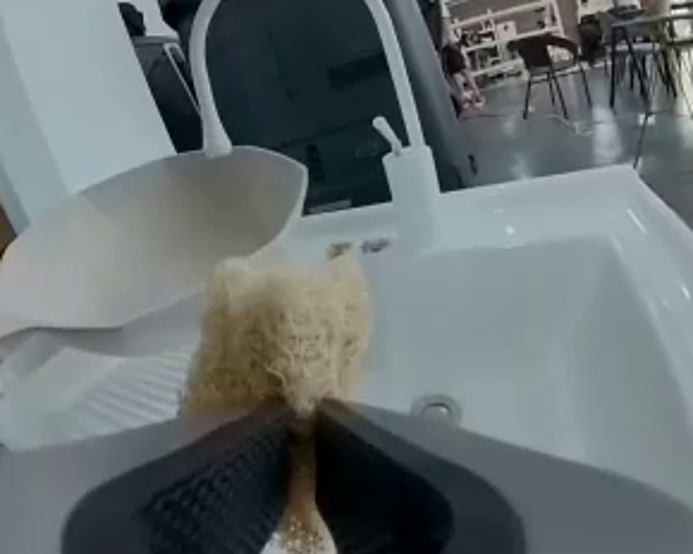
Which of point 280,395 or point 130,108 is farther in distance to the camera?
point 130,108

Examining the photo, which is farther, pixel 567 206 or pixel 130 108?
pixel 130 108

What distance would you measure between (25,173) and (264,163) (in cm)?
46.8

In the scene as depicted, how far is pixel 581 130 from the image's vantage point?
83.26 inches

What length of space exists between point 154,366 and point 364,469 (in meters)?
0.408

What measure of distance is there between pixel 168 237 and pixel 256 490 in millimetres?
345

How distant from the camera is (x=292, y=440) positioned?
0.363ft

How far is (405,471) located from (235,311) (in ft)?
0.231

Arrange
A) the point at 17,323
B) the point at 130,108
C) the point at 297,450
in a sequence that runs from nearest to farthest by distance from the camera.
the point at 297,450, the point at 17,323, the point at 130,108

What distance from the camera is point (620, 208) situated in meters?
0.327

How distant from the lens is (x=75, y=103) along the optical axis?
42.8cm

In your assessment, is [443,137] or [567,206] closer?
[567,206]

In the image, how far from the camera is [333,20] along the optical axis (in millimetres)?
568

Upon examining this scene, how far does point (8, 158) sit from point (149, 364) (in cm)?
45.8

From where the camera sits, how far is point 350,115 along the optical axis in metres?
0.663

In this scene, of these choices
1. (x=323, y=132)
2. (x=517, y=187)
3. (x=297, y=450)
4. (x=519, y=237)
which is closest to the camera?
(x=297, y=450)

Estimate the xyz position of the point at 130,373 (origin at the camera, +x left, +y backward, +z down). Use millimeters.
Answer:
(264, -400, 127)

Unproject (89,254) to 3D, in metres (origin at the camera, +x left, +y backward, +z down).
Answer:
(0.275, -0.331, -0.018)

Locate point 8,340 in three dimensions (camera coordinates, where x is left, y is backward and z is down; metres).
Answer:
(0.230, -0.189, 0.052)

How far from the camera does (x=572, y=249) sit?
1.020ft

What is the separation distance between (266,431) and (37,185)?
631 mm

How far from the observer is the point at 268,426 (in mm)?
99

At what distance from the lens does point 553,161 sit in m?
1.905
